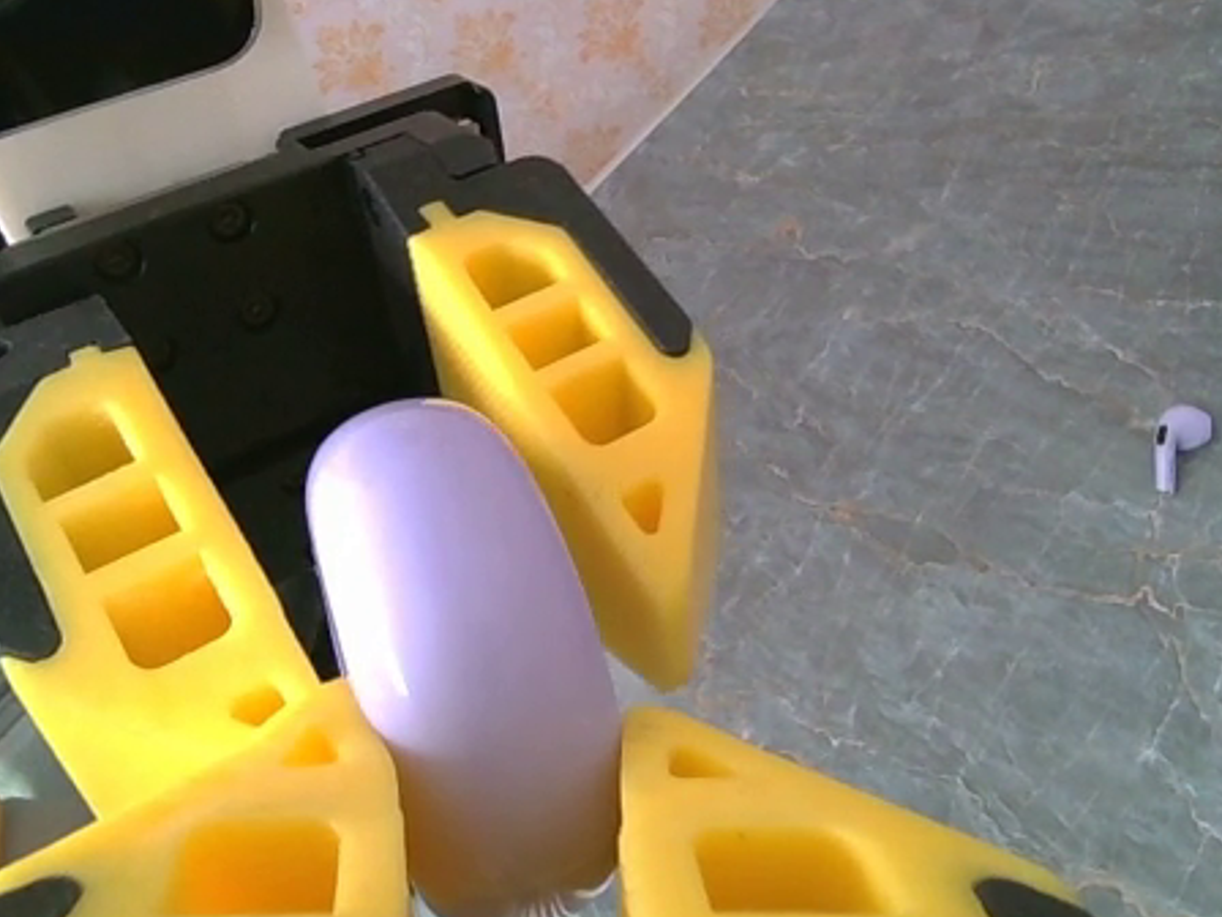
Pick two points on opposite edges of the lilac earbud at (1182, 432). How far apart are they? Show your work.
Actual size ≈ 2.7 cm
Edges: (1155, 472), (1198, 409)
Size in the image = √((1198 − 1155)² + (472 − 409)²) = 76 px
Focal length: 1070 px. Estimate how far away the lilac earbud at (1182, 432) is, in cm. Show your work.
Depth = focal length × actual size / size in the image = 1070 × 2.7 / 76 = 38.0 cm
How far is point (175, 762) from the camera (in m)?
0.099
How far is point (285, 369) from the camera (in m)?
0.166
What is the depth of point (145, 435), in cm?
12.0
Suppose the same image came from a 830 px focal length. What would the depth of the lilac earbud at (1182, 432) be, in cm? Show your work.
Depth = focal length × actual size / size in the image = 830 × 2.7 / 76 = 29.5 cm
